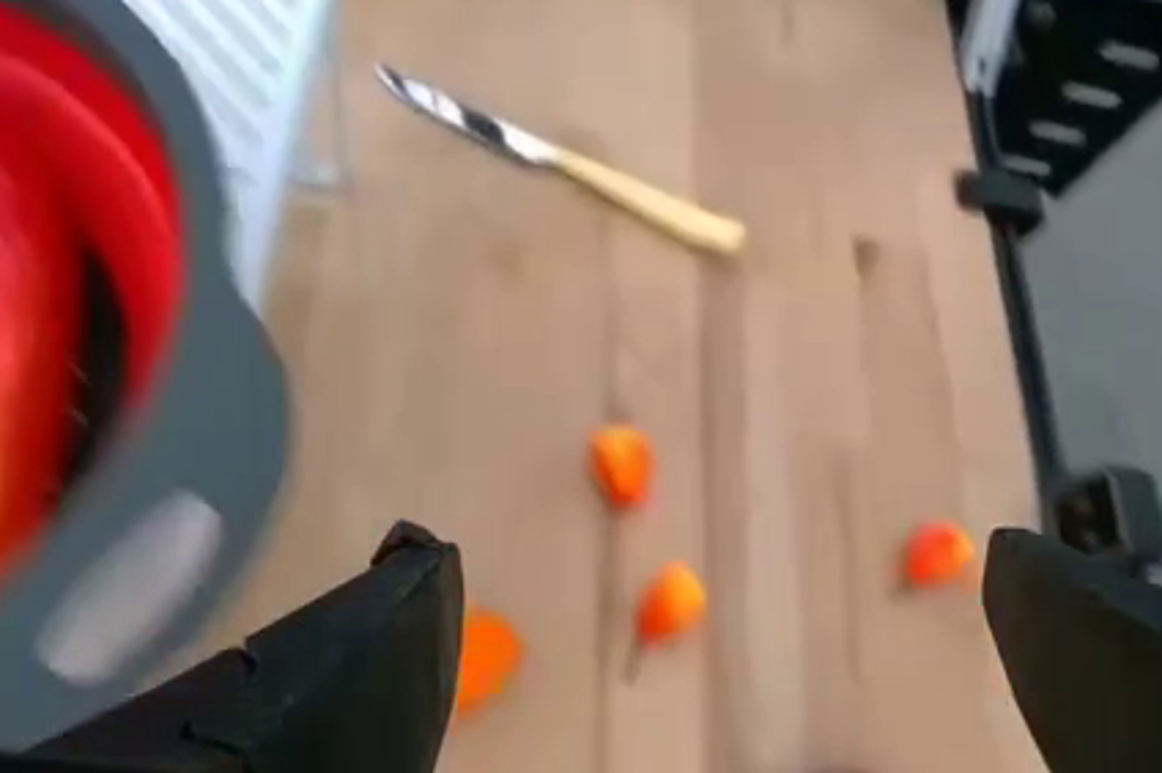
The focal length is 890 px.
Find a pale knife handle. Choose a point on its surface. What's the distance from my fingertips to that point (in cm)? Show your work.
Where the fingertips would meet: pixel (722, 561), depth ≈ 11.0 cm
Pale knife handle: pixel (708, 231), depth ≈ 47.4 cm
Forward = object depth - fingertip depth = 47.4 - 11.0 = 36.4 cm
Right of the fingertips ≈ 2.6 cm
Down from the fingertips ≈ -11.2 cm
Distance = sqrt(forward^2 + right^2 + down^2) = sqrt(36.4^2 + 2.6^2 + (-11.2)^2) = 38.2 cm
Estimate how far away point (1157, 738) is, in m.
0.076
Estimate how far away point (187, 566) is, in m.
0.150
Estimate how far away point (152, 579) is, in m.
0.148
